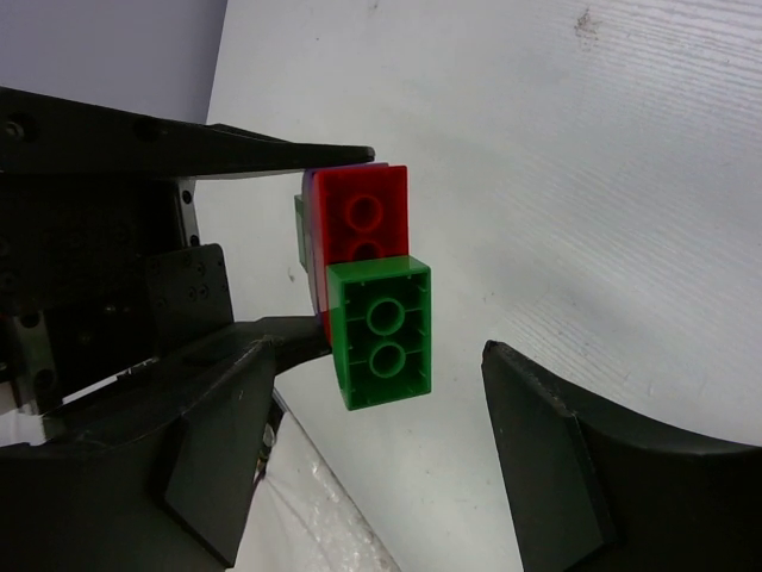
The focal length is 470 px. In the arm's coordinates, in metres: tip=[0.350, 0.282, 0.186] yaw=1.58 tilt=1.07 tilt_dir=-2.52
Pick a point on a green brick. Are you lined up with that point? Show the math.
Green brick: pixel (379, 298)
Where the gripper would land if lowered vertically: (423, 340)
Offset right in the image ≈ -0.005 m
Offset up in the image ≈ 0.016 m
Image right, in the arm's axes = (cos(yaw), sin(yaw)) = (cos(1.58), sin(1.58)) = (-0.009, 1.000)
Image up, in the arm's axes = (-sin(yaw), cos(yaw)) = (-1.000, -0.009)
Move = offset right × image right + offset up × image up = -0.005 × (-0.009, 1.000) + 0.016 × (-1.000, -0.009) = (-0.016, -0.005) m
Target = tip + move = (0.350, 0.282) + (-0.016, -0.005) = (0.334, 0.277) m
Distance to move = √((-0.016)² + (-0.005)²) = 0.017 m
Lined up (within 0.02 m)? 0.017 < 0.02, so yes
